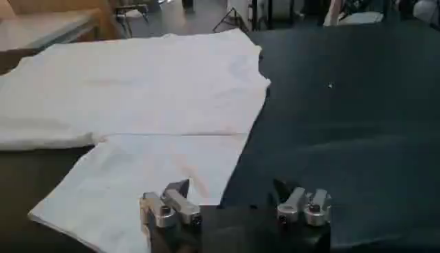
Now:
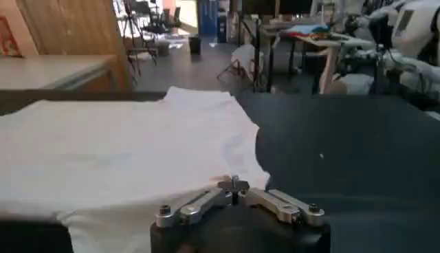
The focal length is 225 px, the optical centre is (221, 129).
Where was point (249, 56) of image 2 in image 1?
[246, 1]
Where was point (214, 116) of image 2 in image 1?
[212, 57]
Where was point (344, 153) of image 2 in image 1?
[353, 80]
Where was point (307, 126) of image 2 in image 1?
[312, 57]
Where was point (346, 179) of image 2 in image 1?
[355, 103]
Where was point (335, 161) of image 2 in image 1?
[344, 89]
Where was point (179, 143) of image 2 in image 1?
[177, 85]
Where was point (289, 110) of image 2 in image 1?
[293, 44]
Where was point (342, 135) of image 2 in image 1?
[350, 64]
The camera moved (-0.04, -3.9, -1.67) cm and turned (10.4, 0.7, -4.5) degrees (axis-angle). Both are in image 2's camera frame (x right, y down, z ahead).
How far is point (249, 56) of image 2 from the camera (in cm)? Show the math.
Same point in image 1: (246, 1)
Lens distortion: small
With the camera's turn undone = (246, 1) rotated by (-10.4, -0.7, 4.5) degrees = (249, 53)
Shift in y = 53 - 56 = -3 px, too small to triangulate
Estimated depth ~ 334.6 cm
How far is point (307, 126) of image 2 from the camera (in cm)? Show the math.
Same point in image 1: (312, 57)
Lens distortion: small
With the camera's turn undone = (312, 57) rotated by (-10.4, -0.7, 4.5) degrees = (309, 107)
Shift in y = 107 - 126 = -19 px
Pixels from centre = 107 - 129 = -22 px
Depth = (focal length * move down - pixels from centre * move ahead) / shift = (225 * (-3.9) - (-22) * (-1.67)) / (-19) = (-877.5 - 36.74) / (-19) = -914.24 / (-19) = 48.1 cm
